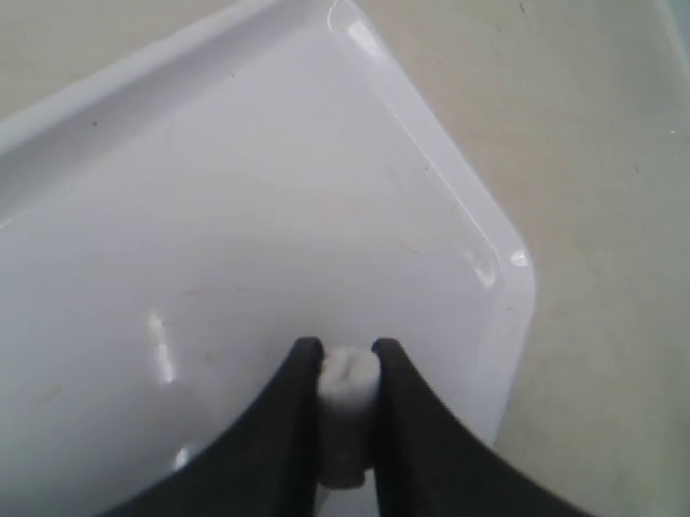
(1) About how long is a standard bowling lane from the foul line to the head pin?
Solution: A standard bowling lane is about 60 feet, or roughly 18.3 metres, from the foul line to the head pin.
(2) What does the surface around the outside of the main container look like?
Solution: Pale, greyish-beige and mostly plain
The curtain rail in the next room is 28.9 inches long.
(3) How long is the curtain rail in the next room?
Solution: 28.9 inches
(4) What's the range from the camera to the tray near (271,194)? Roughly is fine.
Solution: 191 mm
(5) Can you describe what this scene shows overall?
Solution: A shallow white tray with raised, rounded edges fills much of the view, lying on a pale, dull surface. At the bottom, two dark gripper fingers are on either side of a small whitish object. The picture is a bit blurry, with a few shiny reflections on the tray.
